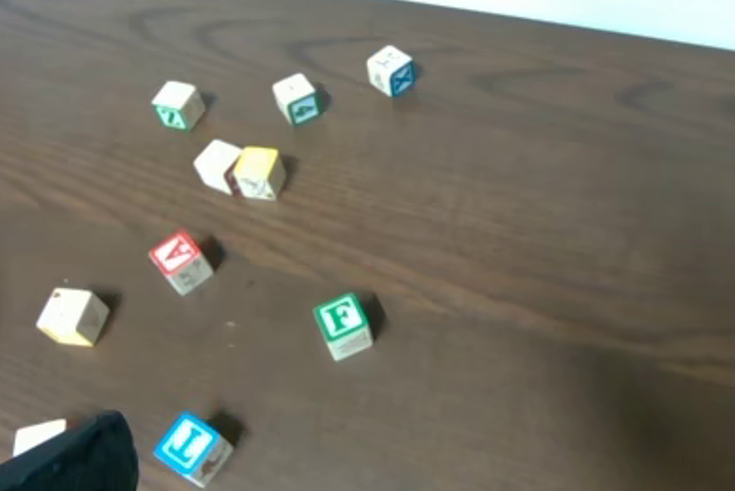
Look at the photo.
**teleop check: sideways distance from claw to the green block?**
5.8 centimeters left

**What distance along the pointing axis separates the jaws from the green block?**
About 27.9 centimeters

